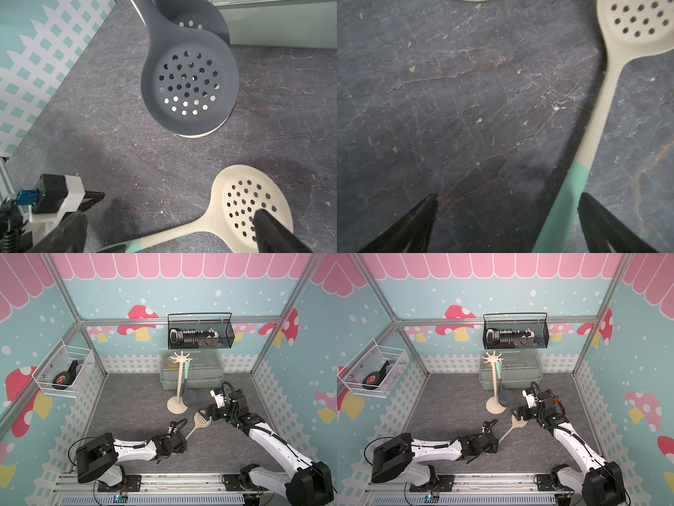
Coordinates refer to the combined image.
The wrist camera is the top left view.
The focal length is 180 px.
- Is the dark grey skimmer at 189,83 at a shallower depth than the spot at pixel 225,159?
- Yes.
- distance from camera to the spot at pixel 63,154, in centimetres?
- 47.0cm.
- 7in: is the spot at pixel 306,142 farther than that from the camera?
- Yes.
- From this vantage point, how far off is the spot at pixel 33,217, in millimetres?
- 191mm.
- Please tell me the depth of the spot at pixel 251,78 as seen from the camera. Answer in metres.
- 0.316m.
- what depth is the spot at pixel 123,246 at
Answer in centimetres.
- 26.4cm.
